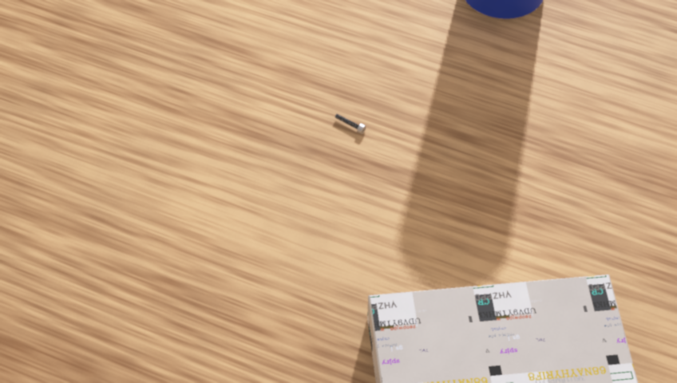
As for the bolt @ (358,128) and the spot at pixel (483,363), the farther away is the bolt @ (358,128).
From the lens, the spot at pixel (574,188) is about 730 mm away.
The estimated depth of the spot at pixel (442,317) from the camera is 653 mm.
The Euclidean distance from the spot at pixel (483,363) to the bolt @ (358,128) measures 172 mm.
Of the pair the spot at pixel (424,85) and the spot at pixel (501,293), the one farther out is the spot at pixel (424,85).
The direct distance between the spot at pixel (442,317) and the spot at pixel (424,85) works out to 173 mm.
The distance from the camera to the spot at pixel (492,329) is 650 mm.
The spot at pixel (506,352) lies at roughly 642 mm from the camera.
